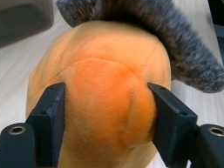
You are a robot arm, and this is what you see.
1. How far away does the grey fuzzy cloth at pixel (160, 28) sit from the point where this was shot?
13.2 cm
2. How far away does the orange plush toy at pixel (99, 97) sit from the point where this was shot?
8.3 cm
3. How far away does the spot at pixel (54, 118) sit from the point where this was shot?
6.9 cm
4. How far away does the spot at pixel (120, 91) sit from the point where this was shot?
8.4 cm
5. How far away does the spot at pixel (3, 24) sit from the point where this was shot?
26.2 cm
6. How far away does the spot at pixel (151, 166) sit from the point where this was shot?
18.2 cm
